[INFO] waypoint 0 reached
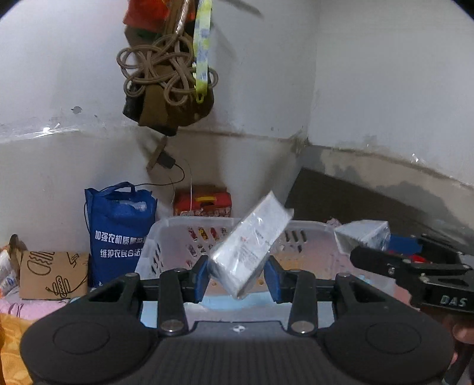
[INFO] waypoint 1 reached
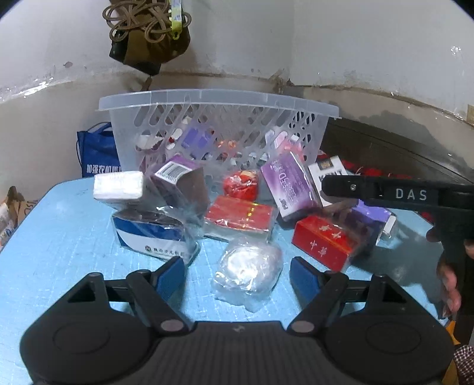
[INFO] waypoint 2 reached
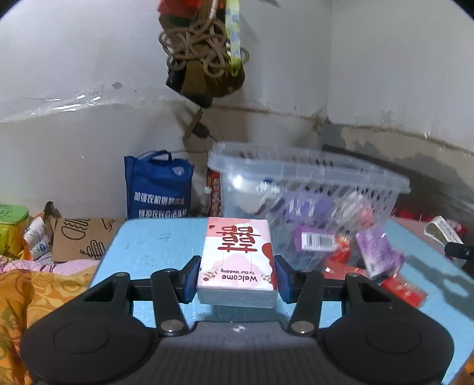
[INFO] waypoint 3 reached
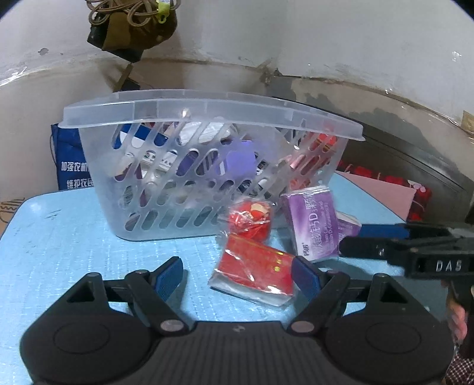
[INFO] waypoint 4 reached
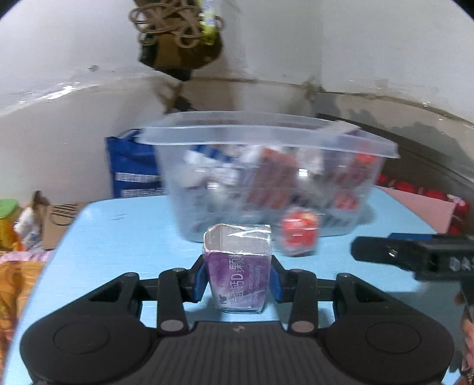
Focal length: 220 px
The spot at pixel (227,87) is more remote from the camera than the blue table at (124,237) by 65 cm.
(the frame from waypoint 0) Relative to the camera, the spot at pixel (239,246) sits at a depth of 14 cm.
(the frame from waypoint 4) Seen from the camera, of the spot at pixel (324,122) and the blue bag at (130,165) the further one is the blue bag at (130,165).
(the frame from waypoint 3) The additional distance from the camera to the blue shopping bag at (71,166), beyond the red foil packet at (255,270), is 41 cm.
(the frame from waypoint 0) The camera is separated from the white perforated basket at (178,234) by 31 cm.
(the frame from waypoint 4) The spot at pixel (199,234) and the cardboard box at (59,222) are 79 cm apart.
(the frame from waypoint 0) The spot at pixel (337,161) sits 111 cm from the camera.
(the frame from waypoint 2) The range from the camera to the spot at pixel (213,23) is 54 cm.
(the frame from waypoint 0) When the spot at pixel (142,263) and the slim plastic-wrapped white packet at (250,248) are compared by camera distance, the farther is the spot at pixel (142,263).
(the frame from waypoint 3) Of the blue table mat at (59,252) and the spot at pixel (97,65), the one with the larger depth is the spot at pixel (97,65).
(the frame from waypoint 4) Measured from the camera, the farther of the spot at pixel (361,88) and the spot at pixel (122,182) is the spot at pixel (361,88).
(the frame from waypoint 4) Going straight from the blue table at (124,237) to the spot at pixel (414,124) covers 117 cm.
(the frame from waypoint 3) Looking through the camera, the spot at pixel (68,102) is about 54 cm away.
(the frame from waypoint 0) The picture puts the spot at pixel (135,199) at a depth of 74 cm.
